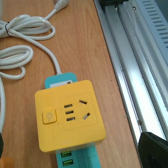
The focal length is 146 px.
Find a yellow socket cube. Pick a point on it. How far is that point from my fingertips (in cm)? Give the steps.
Where the fingertips would meet: at (70, 139), depth ≈ 9.5 cm
Yellow socket cube: at (69, 115), depth ≈ 13.3 cm
Ahead = object depth - fingertip depth = 13.3 - 9.5 = 3.8 cm
Right of the fingertips ≈ -0.1 cm
Down from the fingertips ≈ -0.9 cm
Straight-line distance = √(ahead² + right² + down²) = √(3.8² + (-0.1)² + (-0.9)²) = 3.9 cm
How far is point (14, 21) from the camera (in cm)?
28.0
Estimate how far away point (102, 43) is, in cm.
28.4
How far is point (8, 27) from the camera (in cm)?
28.2
